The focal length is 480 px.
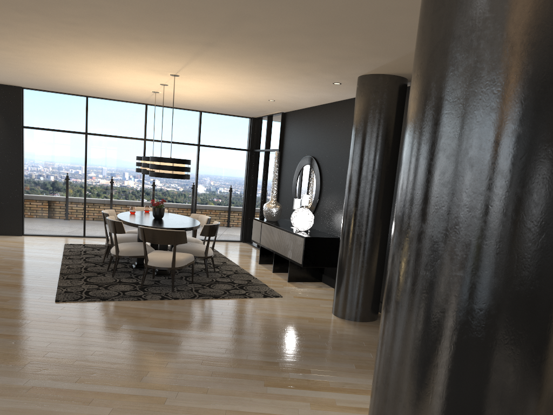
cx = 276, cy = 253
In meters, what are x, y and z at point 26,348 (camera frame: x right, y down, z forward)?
(-2.07, 0.79, 3.94)

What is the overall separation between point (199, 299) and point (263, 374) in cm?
219

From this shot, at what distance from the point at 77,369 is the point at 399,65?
3956 mm

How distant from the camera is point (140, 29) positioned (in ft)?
13.7

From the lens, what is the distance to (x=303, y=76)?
5545 millimetres

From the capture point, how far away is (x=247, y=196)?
34.6 feet

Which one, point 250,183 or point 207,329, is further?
point 250,183

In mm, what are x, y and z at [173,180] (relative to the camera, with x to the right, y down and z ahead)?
(-2170, -1531, 10005)

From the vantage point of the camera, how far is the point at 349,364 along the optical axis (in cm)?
422

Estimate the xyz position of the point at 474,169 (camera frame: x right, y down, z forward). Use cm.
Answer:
(54, -23, 130)

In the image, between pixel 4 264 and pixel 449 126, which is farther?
pixel 4 264

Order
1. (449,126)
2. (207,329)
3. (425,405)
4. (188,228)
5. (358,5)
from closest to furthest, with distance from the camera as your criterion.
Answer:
(449,126) < (425,405) < (358,5) < (207,329) < (188,228)

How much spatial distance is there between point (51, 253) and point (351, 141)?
5.24 meters

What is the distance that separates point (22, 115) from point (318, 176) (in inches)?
221

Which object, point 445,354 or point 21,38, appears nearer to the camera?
point 445,354

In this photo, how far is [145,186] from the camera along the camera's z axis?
9.83 m

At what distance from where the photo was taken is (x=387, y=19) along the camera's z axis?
3347 mm

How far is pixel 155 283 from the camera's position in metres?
6.37

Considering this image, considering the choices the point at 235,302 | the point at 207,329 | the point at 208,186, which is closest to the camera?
the point at 207,329

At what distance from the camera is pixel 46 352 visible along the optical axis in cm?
390

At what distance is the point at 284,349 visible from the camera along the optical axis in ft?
14.5

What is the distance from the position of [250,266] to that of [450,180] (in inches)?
270

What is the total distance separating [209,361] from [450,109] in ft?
10.4
